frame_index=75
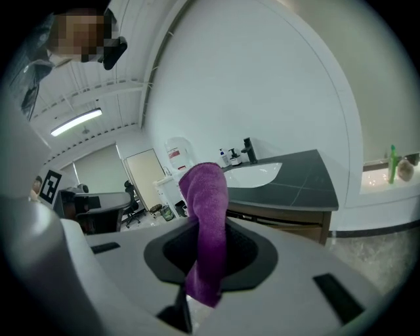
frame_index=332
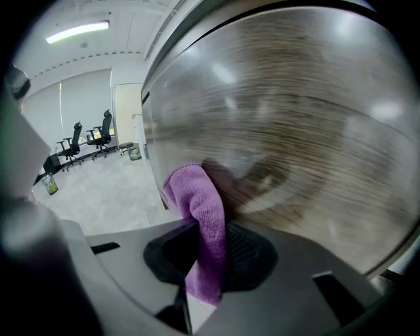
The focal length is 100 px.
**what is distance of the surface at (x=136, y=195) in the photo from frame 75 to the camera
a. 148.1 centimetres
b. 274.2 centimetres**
b

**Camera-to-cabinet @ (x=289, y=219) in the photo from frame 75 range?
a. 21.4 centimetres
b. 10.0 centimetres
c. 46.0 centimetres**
a

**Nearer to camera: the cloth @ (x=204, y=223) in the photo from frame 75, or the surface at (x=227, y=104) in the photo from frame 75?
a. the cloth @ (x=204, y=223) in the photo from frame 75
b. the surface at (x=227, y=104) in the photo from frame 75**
a

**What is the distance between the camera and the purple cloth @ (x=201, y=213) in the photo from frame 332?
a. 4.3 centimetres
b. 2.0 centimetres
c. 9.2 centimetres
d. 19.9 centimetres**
c

